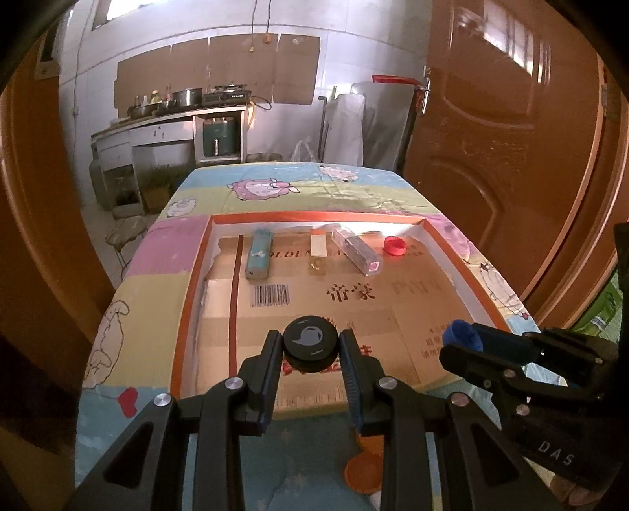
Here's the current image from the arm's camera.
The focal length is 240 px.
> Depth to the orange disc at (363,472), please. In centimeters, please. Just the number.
11.3
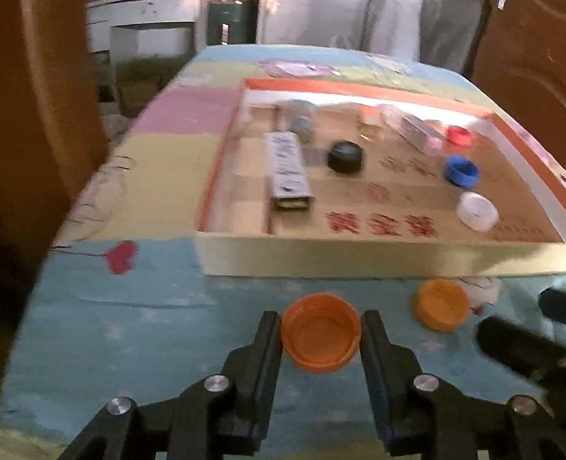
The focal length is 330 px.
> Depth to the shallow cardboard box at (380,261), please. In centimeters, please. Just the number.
16.9
